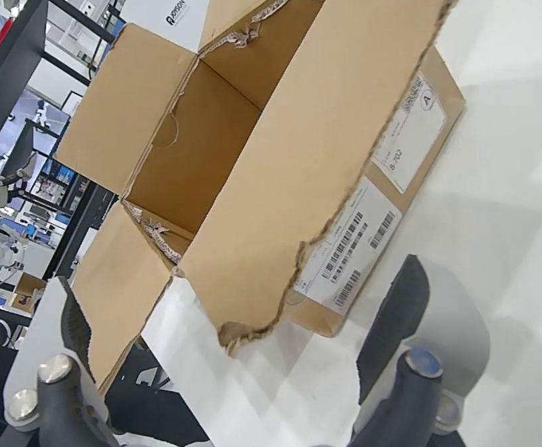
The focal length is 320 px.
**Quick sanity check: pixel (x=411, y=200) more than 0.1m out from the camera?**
Yes.

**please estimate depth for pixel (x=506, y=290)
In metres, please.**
Roughly 0.213m from the viewpoint.

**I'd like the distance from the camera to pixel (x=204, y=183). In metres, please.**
Close to 0.499m.

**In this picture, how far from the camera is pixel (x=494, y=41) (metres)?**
I'd estimate 0.302m.

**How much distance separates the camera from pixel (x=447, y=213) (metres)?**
Depth: 0.266m.

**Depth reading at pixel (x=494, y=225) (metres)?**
Depth: 0.236m.

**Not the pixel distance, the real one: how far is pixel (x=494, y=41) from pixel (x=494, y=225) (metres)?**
Roughly 0.185m in a straight line.

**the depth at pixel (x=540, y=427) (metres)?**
That's 0.170m.

